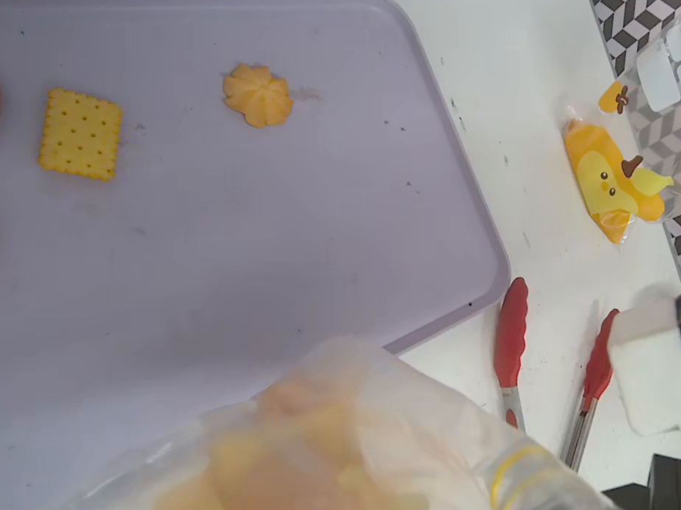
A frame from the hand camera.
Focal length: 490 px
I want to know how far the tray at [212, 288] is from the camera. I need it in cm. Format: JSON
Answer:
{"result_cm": 37.5}
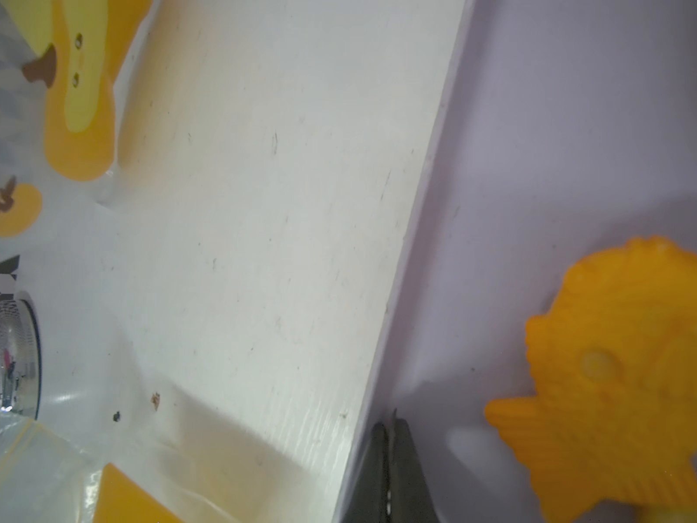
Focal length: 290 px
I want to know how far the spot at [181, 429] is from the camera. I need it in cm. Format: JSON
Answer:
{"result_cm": 15.4}
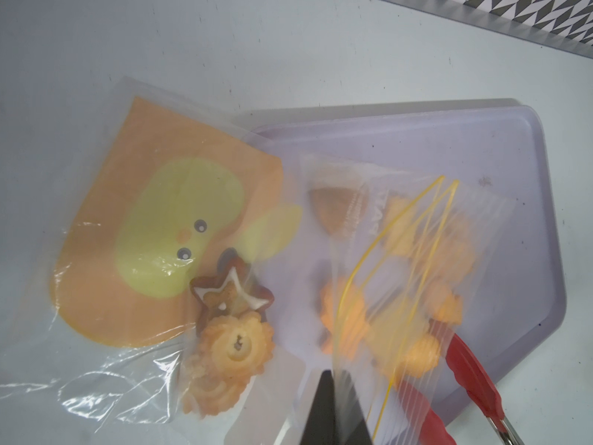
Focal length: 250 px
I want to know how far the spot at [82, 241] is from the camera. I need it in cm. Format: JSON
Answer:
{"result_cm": 14.5}
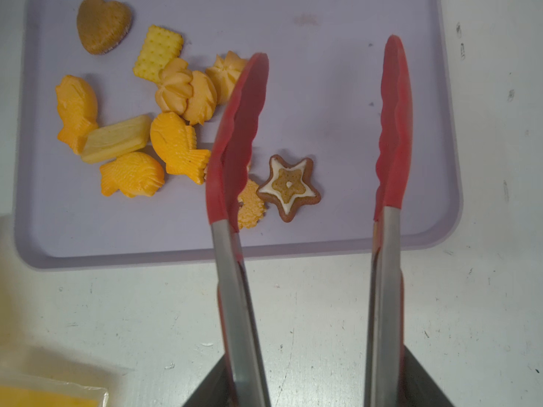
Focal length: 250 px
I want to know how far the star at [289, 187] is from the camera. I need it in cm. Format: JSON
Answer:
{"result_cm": 20.8}
